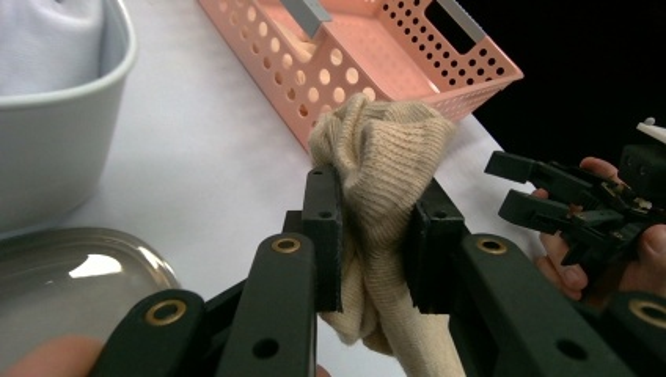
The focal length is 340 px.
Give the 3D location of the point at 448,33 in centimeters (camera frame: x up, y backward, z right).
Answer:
(21.0, -46.1, 15.7)

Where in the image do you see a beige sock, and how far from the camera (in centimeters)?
(376, 181), 8.7 centimeters

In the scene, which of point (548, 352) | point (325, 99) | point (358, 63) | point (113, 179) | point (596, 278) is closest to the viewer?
point (548, 352)

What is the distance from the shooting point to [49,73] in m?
0.115

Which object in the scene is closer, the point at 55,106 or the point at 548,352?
the point at 548,352

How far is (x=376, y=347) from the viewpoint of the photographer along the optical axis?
11.1cm

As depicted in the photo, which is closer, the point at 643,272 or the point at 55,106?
the point at 55,106

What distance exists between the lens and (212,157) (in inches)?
7.86

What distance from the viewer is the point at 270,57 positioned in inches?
9.31

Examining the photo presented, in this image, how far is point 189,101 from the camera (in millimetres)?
214

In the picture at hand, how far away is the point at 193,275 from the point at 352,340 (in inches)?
3.52

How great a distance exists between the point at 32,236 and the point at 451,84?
1.406ft

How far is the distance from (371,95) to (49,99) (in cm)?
14.4

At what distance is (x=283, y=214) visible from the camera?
0.205 metres

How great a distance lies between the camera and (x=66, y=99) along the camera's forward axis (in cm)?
9.1

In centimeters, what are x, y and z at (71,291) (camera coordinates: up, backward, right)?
(-3.9, -12.7, -9.8)

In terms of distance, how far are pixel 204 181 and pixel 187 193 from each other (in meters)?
0.013

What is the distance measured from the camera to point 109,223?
0.492ft
